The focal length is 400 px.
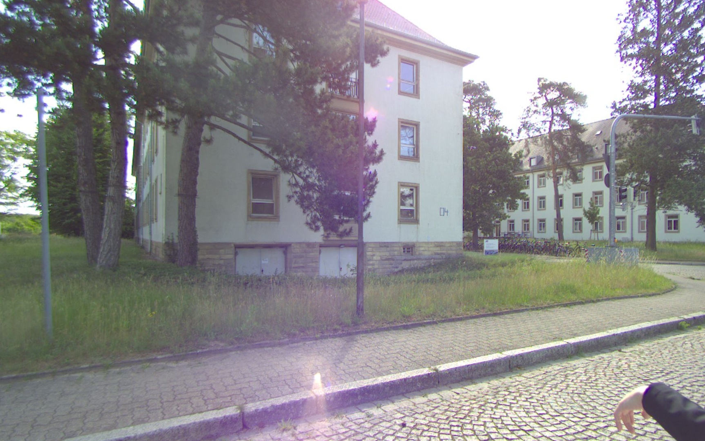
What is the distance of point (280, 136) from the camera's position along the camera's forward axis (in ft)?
34.6

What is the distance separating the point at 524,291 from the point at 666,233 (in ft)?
177

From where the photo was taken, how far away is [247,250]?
18.7m

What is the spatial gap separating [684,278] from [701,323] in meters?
8.19

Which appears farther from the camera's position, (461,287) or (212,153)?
(212,153)

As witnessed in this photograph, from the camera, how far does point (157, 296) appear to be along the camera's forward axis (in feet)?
22.5

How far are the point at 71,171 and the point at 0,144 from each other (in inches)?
2915

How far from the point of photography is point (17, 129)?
71.6 m

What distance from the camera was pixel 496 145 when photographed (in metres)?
38.2

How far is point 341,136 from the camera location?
9752 millimetres

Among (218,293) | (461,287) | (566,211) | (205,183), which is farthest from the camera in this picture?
(566,211)

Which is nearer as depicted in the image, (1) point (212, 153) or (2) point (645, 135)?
(1) point (212, 153)

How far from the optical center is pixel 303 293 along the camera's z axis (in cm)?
730

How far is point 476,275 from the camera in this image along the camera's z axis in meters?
11.6

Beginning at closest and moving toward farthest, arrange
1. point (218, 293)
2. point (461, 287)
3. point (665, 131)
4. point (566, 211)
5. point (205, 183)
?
point (218, 293) → point (461, 287) → point (205, 183) → point (665, 131) → point (566, 211)

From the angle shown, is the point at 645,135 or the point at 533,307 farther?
the point at 645,135

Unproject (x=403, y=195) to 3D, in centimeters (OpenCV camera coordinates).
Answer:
(335, -159, 2652)

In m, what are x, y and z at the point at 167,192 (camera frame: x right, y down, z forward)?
(-7.67, -1.11, 16.76)

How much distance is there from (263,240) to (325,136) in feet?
34.5

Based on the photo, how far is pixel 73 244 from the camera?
2236 cm

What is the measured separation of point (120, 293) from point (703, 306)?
11.0 m

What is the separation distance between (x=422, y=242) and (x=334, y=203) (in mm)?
12023

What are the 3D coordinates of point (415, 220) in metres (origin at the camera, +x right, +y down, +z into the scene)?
(3.64, 0.02, 23.13)
